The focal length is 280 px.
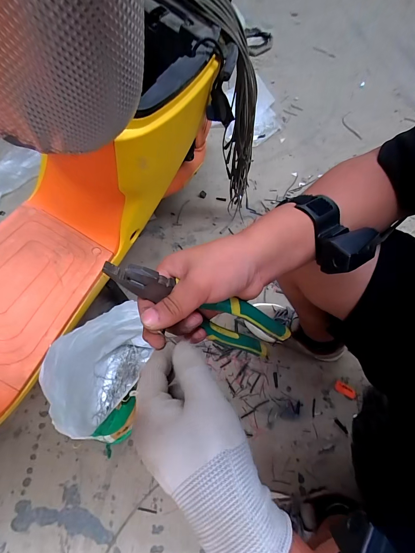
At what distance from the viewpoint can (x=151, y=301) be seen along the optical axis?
257 mm

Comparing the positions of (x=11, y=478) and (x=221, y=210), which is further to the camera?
(x=221, y=210)

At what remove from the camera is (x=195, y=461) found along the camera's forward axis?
17.8 cm

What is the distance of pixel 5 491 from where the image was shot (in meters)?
0.63

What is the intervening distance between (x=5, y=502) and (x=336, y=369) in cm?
84.1

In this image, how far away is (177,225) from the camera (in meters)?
1.01

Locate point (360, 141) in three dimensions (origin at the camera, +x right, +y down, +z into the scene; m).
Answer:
(0.667, -0.588, 1.222)

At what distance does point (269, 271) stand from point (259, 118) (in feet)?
4.06

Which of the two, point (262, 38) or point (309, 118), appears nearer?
point (309, 118)

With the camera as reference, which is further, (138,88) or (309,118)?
(309,118)

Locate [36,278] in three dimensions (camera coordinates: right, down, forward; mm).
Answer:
(-366, 4, 599)

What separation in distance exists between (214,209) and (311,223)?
78.6 cm

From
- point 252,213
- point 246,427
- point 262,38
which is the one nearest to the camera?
point 246,427

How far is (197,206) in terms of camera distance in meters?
1.05

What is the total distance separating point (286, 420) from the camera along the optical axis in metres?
0.69

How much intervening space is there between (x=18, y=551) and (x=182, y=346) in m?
0.72

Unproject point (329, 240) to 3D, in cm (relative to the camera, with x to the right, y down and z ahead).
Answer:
(11.8, -3.5, 27.0)

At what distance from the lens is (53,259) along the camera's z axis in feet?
2.02

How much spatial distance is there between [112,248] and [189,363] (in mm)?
506

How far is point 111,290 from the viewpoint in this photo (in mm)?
766

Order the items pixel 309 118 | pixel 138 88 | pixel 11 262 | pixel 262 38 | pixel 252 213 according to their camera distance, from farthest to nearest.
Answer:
pixel 262 38
pixel 309 118
pixel 252 213
pixel 11 262
pixel 138 88

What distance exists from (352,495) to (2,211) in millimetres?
1372

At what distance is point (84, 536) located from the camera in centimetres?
59.2
